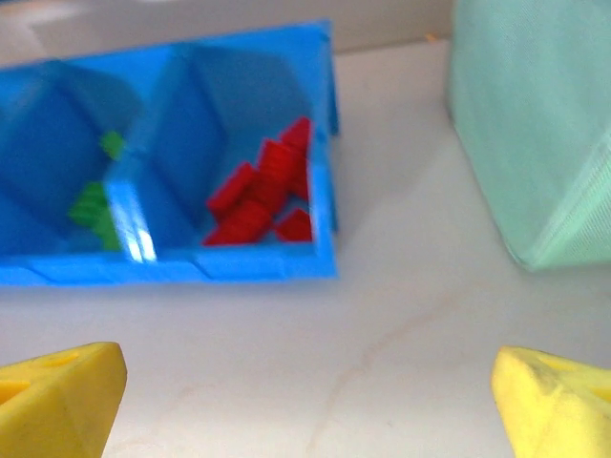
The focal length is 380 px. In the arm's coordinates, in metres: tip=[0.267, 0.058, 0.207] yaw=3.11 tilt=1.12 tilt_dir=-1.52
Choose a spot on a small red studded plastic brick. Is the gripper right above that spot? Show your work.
Small red studded plastic brick: pixel (225, 197)
Going straight down, the gripper lands at: (354, 453)
Error right in the image ≈ -0.104 m
Error up in the image ≈ 0.206 m
Image right, in the arm's axes = (cos(yaw), sin(yaw)) = (cos(3.11), sin(3.11)) = (-1.000, 0.032)
Image up, in the arm's axes = (-sin(yaw), cos(yaw)) = (-0.032, -1.000)
Move = error right × image right + error up × image up = -0.104 × (-1.000, 0.032) + 0.206 × (-0.032, -1.000) = (0.097, -0.209) m
Goal = tip + move = (0.267, 0.058) + (0.097, -0.209) = (0.364, -0.151) m
Distance to move = √(0.097² + (-0.209)²) = 0.230 m
Lined up (within 0.02 m)? 0.230 ≥ 0.02, so no
